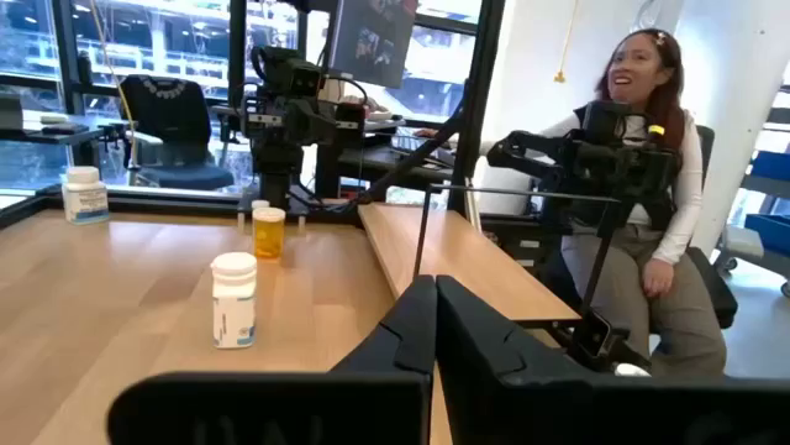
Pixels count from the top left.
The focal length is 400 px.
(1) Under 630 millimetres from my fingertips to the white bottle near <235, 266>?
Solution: yes
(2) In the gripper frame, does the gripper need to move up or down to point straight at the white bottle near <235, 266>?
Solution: down
